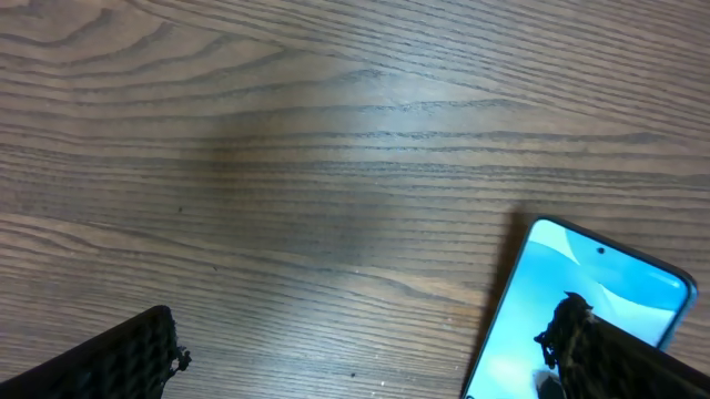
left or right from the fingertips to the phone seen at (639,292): Right
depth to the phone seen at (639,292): 8.0 inches
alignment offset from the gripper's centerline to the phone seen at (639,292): Right 6.4 inches / down 2.5 inches
